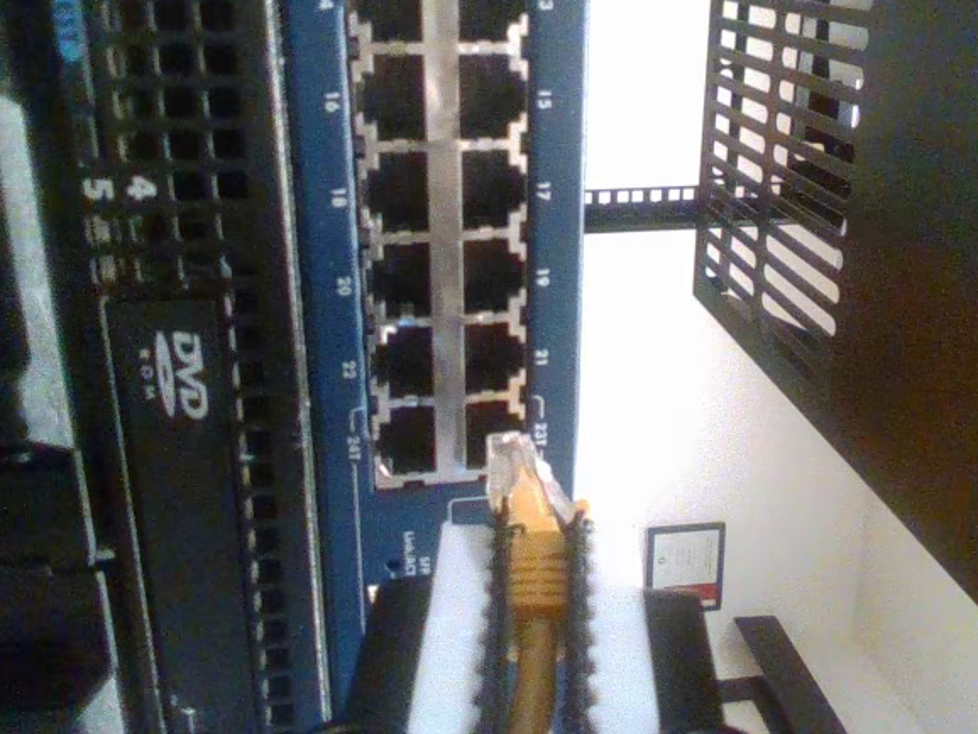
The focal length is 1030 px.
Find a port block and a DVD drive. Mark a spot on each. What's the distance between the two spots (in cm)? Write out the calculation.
Port block: pixel (439, 210), depth: about 15.8 cm
DVD drive: pixel (183, 432), depth: about 15.1 cm
Offset in the image plane: about 4.9 cm
Depth offset = 15.8 - 15.1 = 0.7 cm
Total distance = sqrt(offset in the image plane^2 + depth offset^2) = sqrt(4.9^2 + 0.7^2) = 4.9 cm
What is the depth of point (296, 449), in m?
0.157
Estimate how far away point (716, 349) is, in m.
2.816
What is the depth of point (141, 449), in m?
0.151
